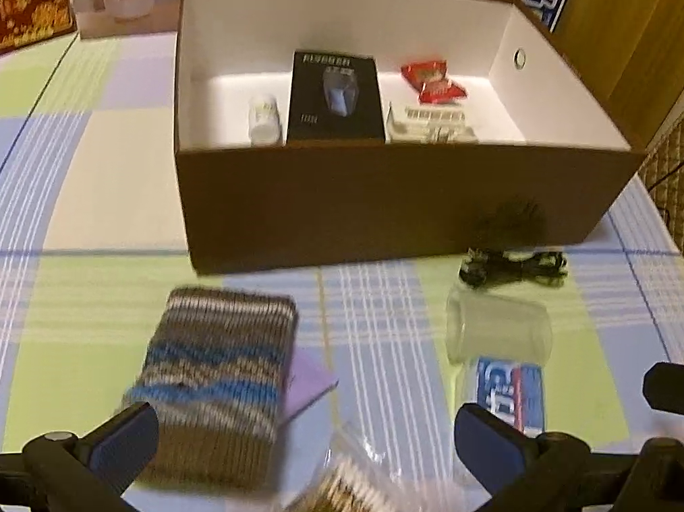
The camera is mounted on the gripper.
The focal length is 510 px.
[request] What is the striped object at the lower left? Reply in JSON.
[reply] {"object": "folded knitted item"}
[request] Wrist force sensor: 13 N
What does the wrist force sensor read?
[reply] 13 N
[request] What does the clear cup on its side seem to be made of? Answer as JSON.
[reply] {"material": "clear plastic"}
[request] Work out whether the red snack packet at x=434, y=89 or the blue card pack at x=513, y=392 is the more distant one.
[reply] the red snack packet
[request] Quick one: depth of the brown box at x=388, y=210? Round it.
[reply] 13 inches
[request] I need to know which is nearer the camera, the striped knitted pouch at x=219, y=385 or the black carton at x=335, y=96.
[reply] the striped knitted pouch
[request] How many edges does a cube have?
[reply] A cube has 12 edges.
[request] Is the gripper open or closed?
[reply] It's open
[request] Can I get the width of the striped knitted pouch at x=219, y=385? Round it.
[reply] 4 inches
